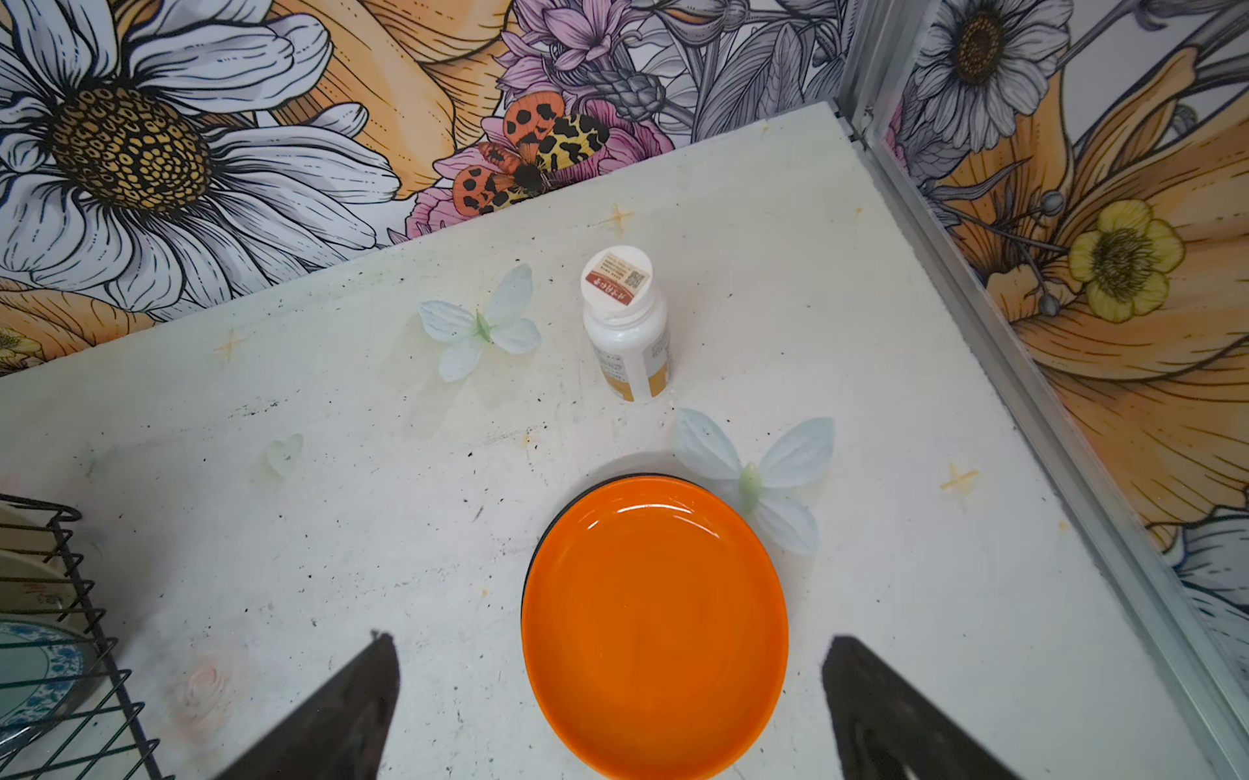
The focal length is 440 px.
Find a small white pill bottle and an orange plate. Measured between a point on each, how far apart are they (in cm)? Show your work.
Small white pill bottle: pixel (626, 307), depth ≈ 22.3 cm
Orange plate: pixel (652, 613), depth ≈ 26.8 cm
Gap in the image plane ≈ 16.6 cm
Depth gap = 26.8 - 22.3 = 4.5 cm
Total distance = sqrt(gap in the image plane^2 + depth gap^2) = sqrt(16.6^2 + 4.5^2) = 17.2 cm
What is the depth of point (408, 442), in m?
0.341
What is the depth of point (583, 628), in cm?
27.1
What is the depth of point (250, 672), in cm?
30.2
